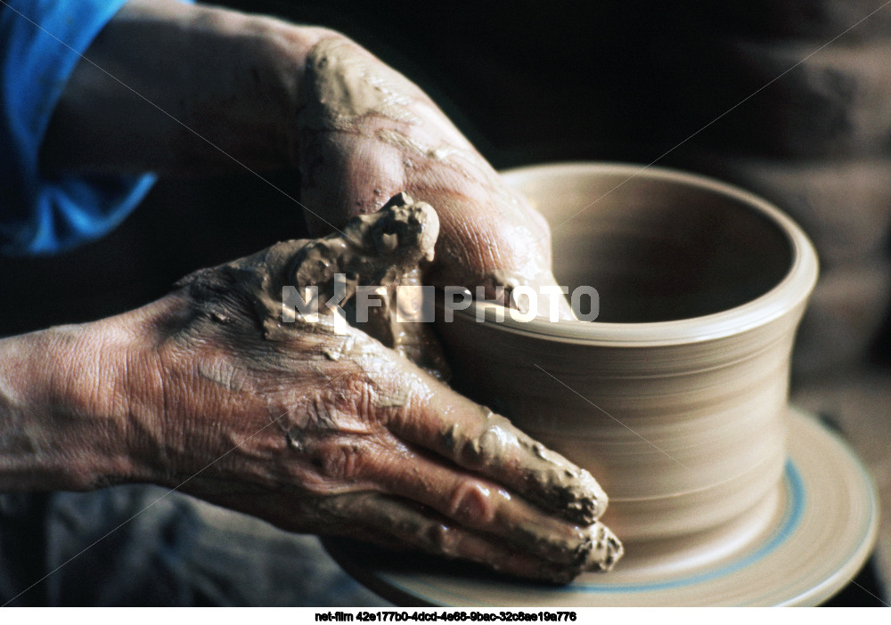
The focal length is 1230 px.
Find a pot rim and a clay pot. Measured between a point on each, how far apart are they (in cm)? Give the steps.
Pot rim: pixel (684, 327), depth ≈ 46.0 cm
Clay pot: pixel (655, 344), depth ≈ 45.5 cm
Offset in the image plane ≈ 1.4 cm
Depth offset = 46.0 - 45.5 = 0.5 cm
Total distance = sqrt(offset in the image plane^2 + depth offset^2) = sqrt(1.4^2 + 0.5^2) = 1.5 cm
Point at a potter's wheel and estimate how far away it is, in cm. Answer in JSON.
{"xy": [687, 574], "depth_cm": 50.0}
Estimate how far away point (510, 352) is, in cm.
47.0
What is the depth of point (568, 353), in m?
0.46
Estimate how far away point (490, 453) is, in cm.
46.0
